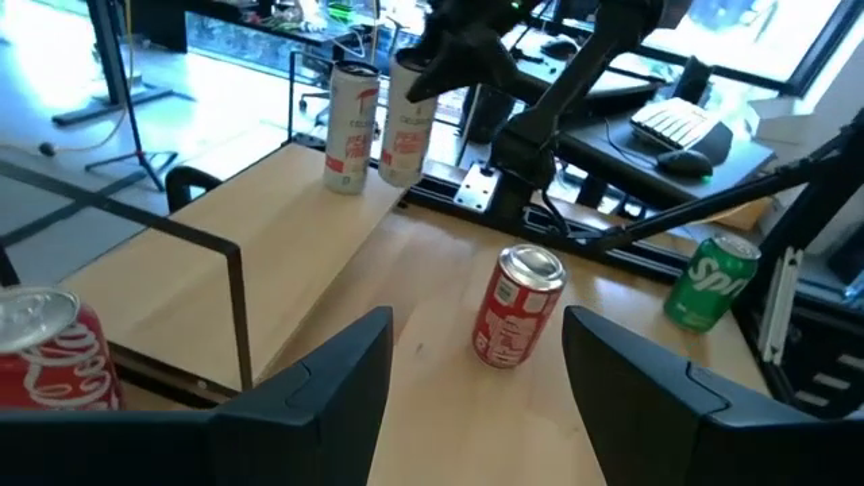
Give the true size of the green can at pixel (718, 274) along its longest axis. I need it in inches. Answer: 5.1
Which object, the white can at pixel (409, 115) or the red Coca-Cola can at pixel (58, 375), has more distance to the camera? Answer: white can
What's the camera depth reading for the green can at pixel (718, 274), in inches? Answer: 20.2
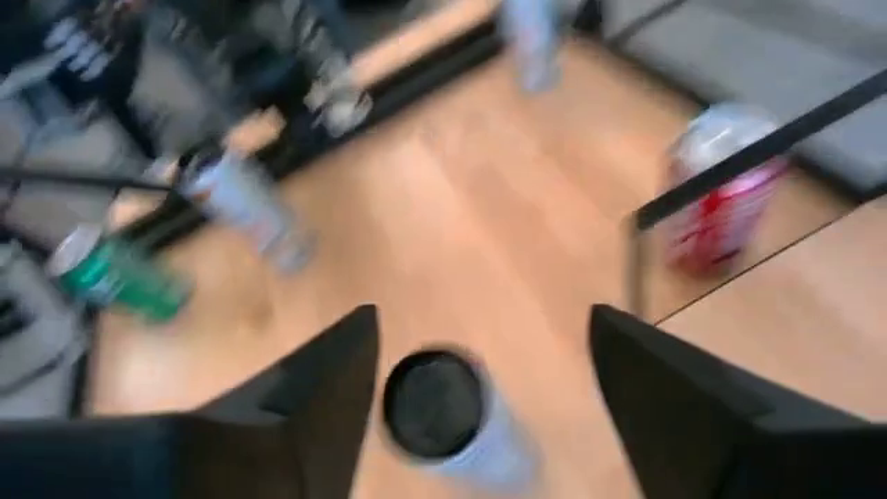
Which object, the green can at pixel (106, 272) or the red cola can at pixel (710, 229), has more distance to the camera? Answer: green can
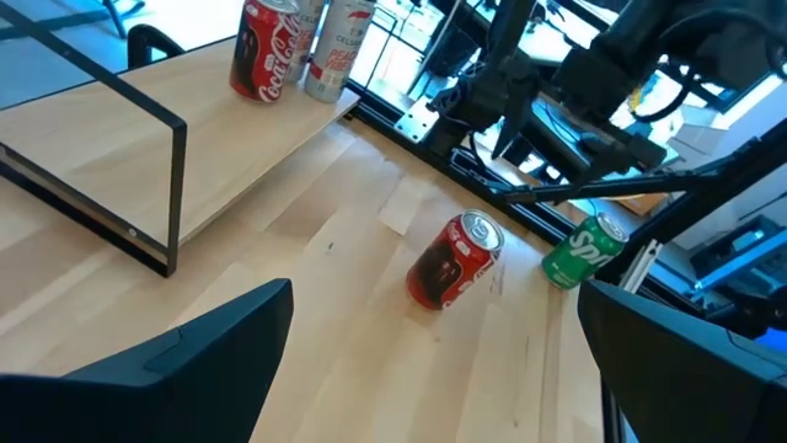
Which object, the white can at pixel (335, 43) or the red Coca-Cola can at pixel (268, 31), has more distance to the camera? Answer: white can
